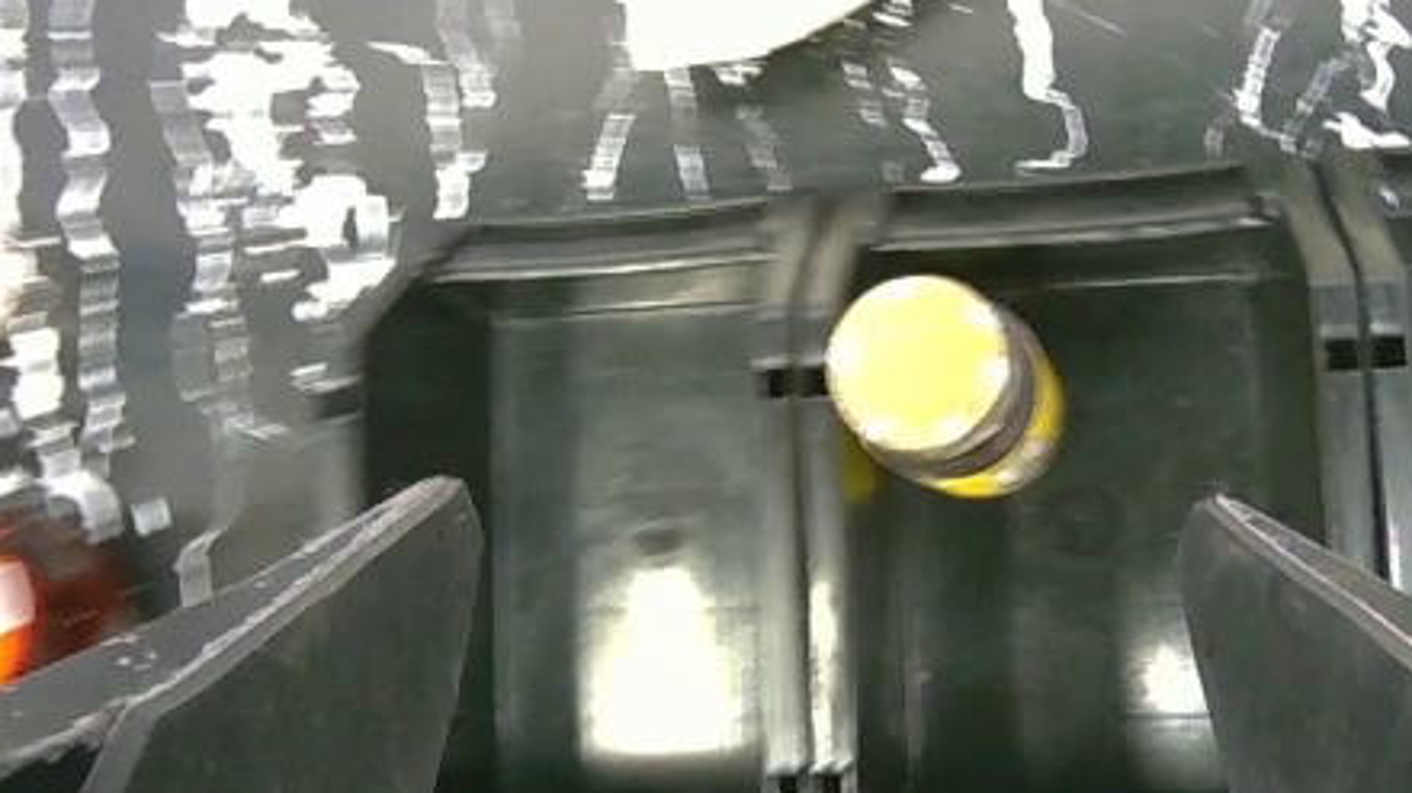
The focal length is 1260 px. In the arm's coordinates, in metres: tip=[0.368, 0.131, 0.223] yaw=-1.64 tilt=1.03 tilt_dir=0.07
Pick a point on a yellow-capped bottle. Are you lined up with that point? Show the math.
Yellow-capped bottle: pixel (938, 383)
Spot straight below the gripper: (988, 536)
Offset right in the picture ≈ 0.007 m (measured in the arm's xy plane; from this camera angle, the point appears left of the landing spot)
Offset up in the picture ≈ 0.024 m
Picture right, in the arm's axes = (cos(yaw), sin(yaw)) = (cos(-1.64), sin(-1.64)) = (-0.069, -0.998)
Picture up, in the arm's axes = (-sin(yaw), cos(yaw)) = (0.998, -0.069)
Move = offset right × picture right + offset up × picture up = 0.007 × (-0.069, -0.998) + 0.024 × (0.998, -0.069) = (0.023, -0.009) m
New position = tip + move = (0.368, 0.131) + (0.023, -0.009) = (0.391, 0.122) m
Distance to move = √(0.023² + (-0.009)²) = 0.025 m
Lined up (within 0.02 m)? 0.025 ≥ 0.02, so no
